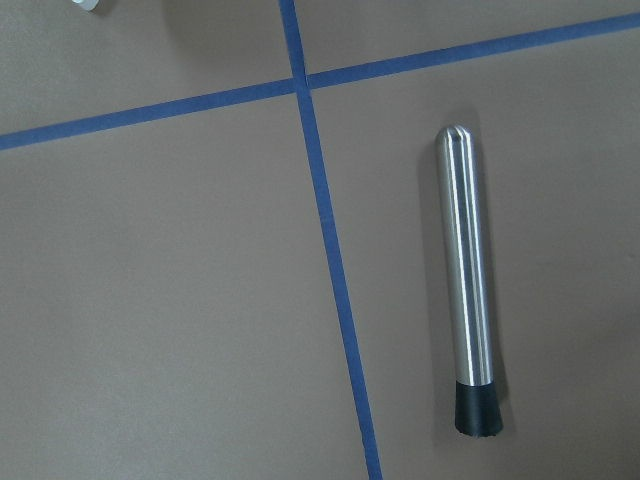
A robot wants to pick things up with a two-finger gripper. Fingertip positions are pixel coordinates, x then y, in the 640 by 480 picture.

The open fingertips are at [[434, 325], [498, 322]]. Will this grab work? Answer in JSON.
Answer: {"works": true}

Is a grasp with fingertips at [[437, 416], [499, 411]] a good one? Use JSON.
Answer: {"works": false, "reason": "off_balance"}

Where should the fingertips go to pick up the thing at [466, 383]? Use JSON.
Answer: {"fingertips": [[429, 283], [496, 277]]}

